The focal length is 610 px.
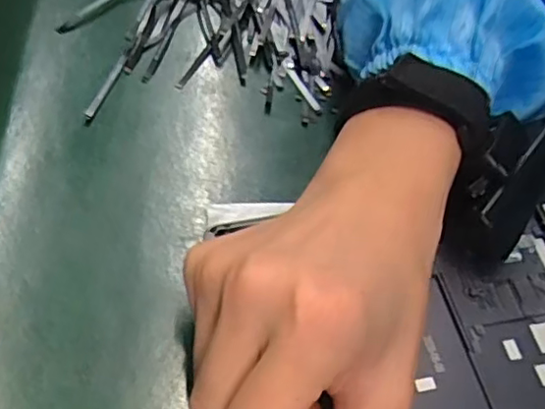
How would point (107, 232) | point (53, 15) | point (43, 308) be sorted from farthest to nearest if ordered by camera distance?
point (53, 15), point (107, 232), point (43, 308)

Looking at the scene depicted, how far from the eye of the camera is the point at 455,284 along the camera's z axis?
295 mm

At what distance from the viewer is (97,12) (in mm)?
355

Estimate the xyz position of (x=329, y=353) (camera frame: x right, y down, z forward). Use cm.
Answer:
(1.7, 4.6, 18.7)

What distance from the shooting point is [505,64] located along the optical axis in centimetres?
30.7

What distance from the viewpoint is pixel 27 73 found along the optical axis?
320 millimetres

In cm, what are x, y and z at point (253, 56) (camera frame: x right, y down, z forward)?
(-1.3, -8.2, 35.5)

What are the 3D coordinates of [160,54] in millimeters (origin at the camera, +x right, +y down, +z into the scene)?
(-64, -83, 347)

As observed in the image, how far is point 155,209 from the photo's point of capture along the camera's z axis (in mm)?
292

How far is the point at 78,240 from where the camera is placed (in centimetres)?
27.8

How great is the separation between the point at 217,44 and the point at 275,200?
10.7 centimetres

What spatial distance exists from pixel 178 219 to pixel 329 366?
12.9cm

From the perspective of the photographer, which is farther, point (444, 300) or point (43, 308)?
point (444, 300)

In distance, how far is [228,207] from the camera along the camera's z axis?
30.0 centimetres

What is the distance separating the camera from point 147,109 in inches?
12.80

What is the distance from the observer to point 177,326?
0.868 feet

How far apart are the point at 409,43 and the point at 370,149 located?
59 mm

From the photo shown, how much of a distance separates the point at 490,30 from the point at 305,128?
0.095 metres

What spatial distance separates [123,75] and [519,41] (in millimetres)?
195

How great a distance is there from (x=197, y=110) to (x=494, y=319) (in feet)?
0.587

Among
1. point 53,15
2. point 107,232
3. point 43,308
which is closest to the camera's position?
point 43,308

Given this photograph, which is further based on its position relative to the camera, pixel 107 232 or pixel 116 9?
pixel 116 9
